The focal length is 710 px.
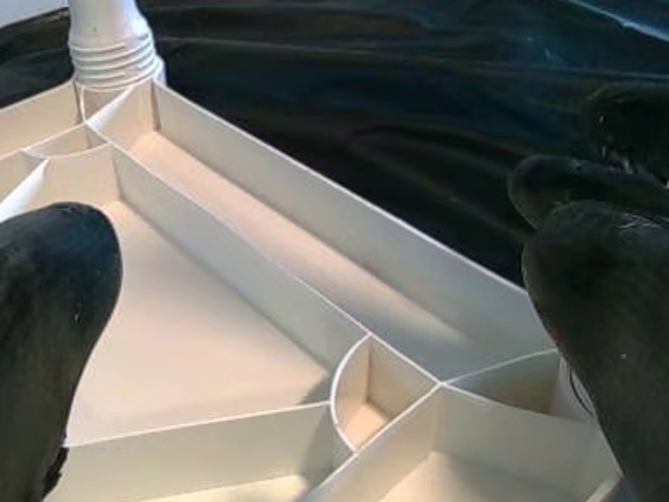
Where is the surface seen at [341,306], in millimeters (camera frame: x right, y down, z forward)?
(3, 25, 325)

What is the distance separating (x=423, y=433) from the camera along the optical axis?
0.249 m

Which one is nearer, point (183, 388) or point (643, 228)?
point (643, 228)

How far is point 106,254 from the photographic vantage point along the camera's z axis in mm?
94

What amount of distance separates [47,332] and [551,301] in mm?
67

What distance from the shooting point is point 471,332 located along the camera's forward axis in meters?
0.300

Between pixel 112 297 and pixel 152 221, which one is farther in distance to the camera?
pixel 152 221

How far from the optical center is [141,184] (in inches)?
14.27

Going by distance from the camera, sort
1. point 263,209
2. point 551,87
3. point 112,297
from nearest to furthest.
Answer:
point 112,297
point 263,209
point 551,87

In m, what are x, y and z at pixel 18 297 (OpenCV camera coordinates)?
(-0.033, 0.005, 0.070)

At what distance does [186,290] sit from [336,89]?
22.3 cm

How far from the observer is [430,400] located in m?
0.245

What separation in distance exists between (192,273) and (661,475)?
0.280 meters

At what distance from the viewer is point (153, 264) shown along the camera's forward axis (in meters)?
0.344

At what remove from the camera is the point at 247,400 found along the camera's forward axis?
0.917 feet

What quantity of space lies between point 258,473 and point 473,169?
9.27 inches

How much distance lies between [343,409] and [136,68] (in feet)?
0.887

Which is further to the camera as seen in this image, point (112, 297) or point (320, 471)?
point (320, 471)

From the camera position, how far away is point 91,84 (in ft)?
1.380

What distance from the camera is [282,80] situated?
0.506 m

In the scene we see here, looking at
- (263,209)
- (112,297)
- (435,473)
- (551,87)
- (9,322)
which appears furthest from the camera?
(551,87)

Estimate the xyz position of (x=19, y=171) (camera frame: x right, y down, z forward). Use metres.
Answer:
(-0.172, -0.043, 0.363)

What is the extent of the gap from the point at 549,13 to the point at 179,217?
1.254 ft
